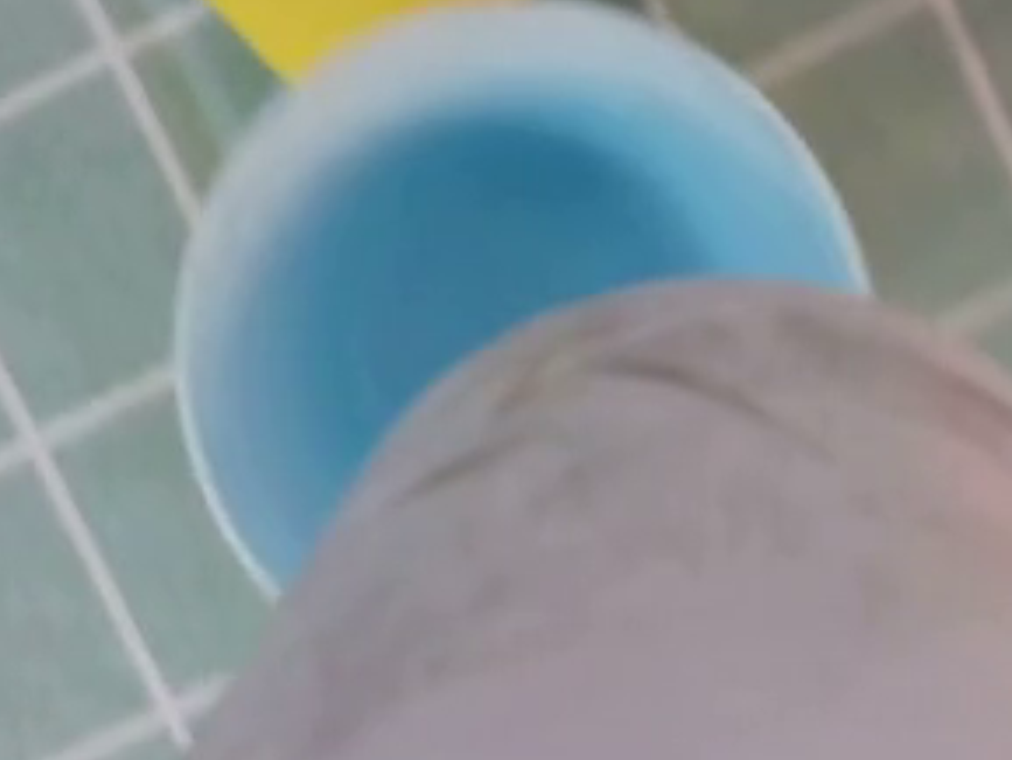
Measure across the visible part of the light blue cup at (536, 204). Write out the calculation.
Actual size: about 7.5 cm
Opposite edges: (180, 388), (756, 92)
Size in pixels = sqrt((756 - 180)^2 + (388 - 92)^2) = 648 px
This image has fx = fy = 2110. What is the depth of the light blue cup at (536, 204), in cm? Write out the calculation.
Distance from the camera = focal length * actual size / size in pixels = 2110 * 7.5 / 648 = 24.4 cm
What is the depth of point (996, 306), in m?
0.350
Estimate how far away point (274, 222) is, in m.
0.251
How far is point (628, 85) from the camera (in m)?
0.247
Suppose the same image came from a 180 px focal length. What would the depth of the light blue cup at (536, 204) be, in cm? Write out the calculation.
Distance from the camera = focal length * actual size / size in pixels = 180 * 7.5 / 648 = 2.1 cm
